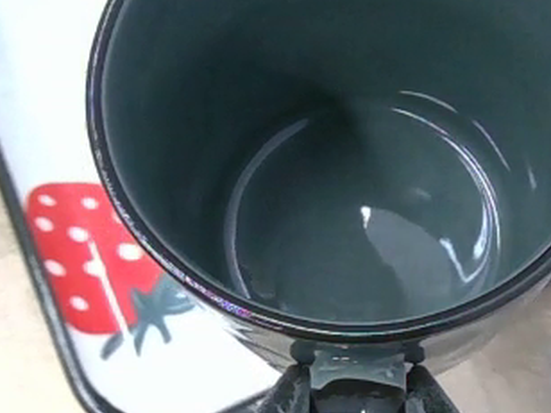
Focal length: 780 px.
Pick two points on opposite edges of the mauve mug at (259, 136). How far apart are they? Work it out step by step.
Real size ≈ 8.2 cm
Edges: (95, 42), (530, 293)
Apparent size = √((530 - 95)² + (293 - 42)²) = 502 px
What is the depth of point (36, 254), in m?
0.31
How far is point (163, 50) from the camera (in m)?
0.14
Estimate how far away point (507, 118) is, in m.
0.17
